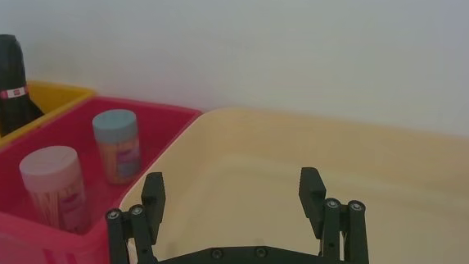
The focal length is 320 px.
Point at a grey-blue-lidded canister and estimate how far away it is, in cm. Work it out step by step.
Position in the image: (114, 125)
Edge pixels: (113, 110), (123, 182)
Size in the image = sqrt((123 - 113)**2 + (182 - 110)**2) = 73 px
Physical size ~ 8.7 cm
Depth = focal length * physical size / size in the image = 320 * 8.7 / 73 = 38.1 cm
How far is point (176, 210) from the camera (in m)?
0.343
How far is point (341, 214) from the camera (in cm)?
14.7
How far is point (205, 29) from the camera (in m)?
0.398
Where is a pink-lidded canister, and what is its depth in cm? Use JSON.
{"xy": [51, 169], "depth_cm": 28.2}
